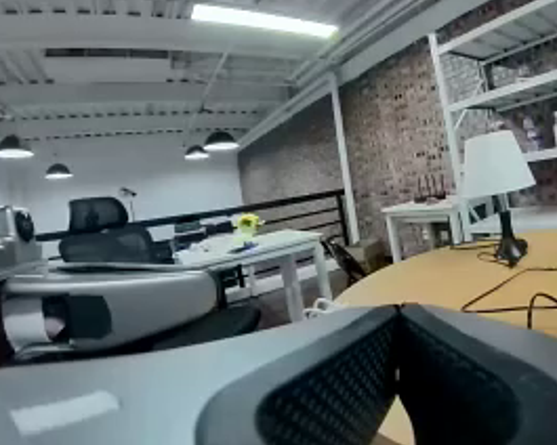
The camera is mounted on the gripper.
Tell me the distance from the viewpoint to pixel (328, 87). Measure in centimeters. It's about 359.9 cm away.
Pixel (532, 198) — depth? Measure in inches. It's 65.8 in away.
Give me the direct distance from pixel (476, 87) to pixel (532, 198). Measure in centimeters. They're about 96.3 cm apart.
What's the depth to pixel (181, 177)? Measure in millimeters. It's 5484 mm away.
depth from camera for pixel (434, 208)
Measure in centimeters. Approximately 197.9 cm.
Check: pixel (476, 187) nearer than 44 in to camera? yes
